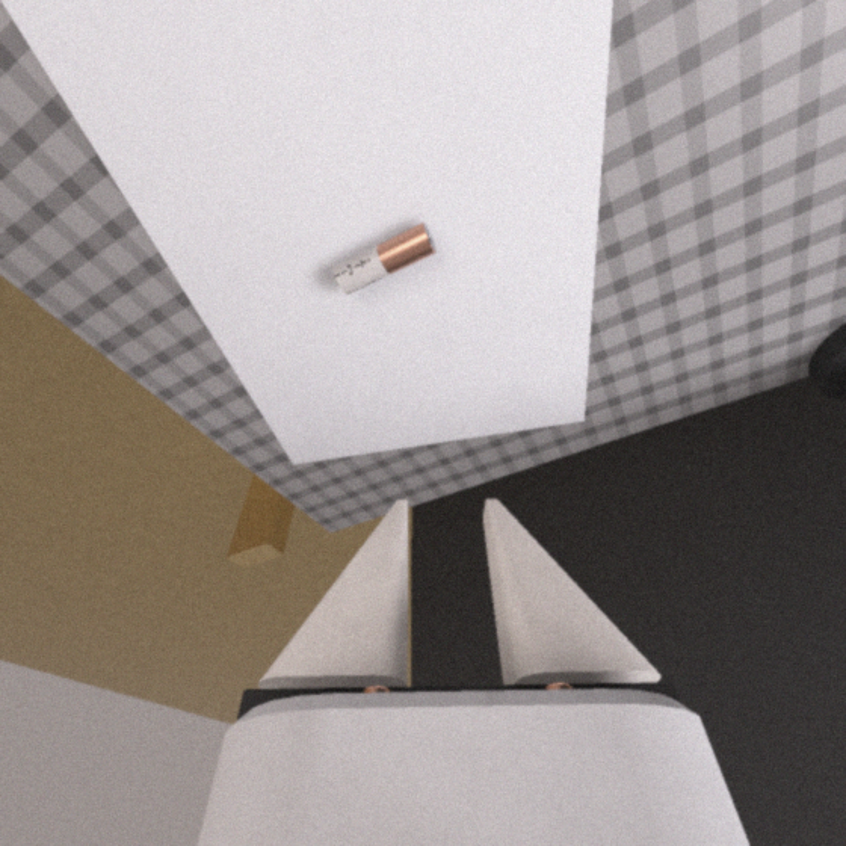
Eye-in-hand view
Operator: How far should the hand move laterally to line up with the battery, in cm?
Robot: Left by 2.8 cm
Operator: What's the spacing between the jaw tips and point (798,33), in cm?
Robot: Roughly 31.9 cm
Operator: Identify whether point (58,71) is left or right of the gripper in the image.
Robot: Left
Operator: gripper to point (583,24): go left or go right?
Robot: Right
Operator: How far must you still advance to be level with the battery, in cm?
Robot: Roughly 21.1 cm
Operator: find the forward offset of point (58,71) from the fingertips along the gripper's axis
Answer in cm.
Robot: Roughly 23.2 cm
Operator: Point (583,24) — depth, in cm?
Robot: Roughly 23.4 cm
